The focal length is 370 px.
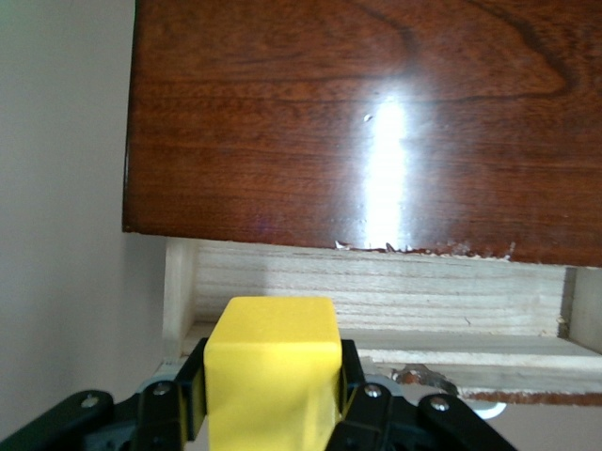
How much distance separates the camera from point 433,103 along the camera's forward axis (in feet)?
0.63

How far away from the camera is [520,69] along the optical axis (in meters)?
0.20

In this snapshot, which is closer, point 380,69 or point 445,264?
point 380,69

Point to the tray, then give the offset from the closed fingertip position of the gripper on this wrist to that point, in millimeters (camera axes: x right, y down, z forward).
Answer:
(376, 301), offset (68, -2, 121)

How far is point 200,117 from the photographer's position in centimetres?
18.2

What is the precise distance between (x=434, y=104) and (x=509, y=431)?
422mm

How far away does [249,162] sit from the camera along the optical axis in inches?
7.28

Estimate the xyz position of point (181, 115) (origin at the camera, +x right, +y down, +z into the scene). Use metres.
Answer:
(-0.061, -0.056, 0.181)

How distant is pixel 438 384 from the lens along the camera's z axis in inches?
9.18

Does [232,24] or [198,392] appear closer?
[198,392]

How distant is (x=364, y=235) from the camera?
0.19 metres

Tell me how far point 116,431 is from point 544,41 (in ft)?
0.86

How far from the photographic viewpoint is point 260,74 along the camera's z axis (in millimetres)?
184

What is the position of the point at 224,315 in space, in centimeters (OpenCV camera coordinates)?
(-3.4, 3.8, 15.7)

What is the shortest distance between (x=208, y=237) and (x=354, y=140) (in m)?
0.09

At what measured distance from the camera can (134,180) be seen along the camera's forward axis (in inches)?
7.07

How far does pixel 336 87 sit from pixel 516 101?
3.92 inches

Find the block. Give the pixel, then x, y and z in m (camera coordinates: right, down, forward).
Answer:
[273,372], at (-0.011, 0.052, 0.130)

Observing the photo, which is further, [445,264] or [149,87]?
[445,264]
